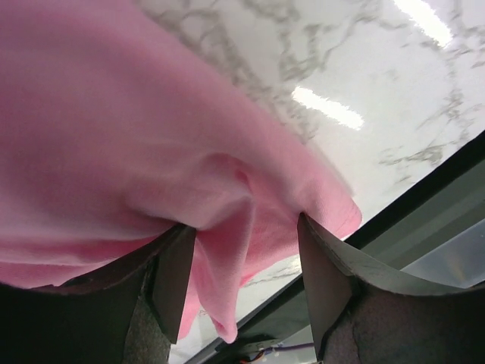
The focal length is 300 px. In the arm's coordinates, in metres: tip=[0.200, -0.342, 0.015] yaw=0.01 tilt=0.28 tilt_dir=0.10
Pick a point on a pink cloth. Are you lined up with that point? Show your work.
Pink cloth: at (126, 139)
Going straight down, the gripper lands at: (243, 220)
Gap right in the picture ≈ -0.038 m
Gap up in the picture ≈ 0.062 m
Picture right, in the arm's axes = (cos(yaw), sin(yaw)) = (cos(0.01), sin(0.01)) = (1.000, 0.010)
Picture up, in the arm's axes = (-sin(yaw), cos(yaw)) = (-0.010, 1.000)
Move = gap right × picture right + gap up × picture up = -0.038 × (1.000, 0.010) + 0.062 × (-0.010, 1.000) = (-0.039, 0.062) m
Target = tip + move = (0.200, -0.342) + (-0.039, 0.062) = (0.161, -0.280) m
Distance to move = √((-0.039)² + 0.062²) = 0.073 m
Lined up (within 0.02 m)? 0.073 ≥ 0.02, so no
